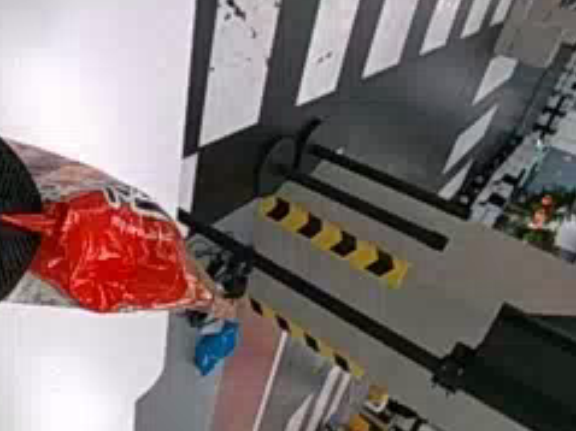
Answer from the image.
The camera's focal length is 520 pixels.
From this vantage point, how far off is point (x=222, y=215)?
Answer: 8.0 feet
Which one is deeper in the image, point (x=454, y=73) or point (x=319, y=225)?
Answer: Point (x=454, y=73)
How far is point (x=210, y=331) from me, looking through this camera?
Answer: 9.3 feet
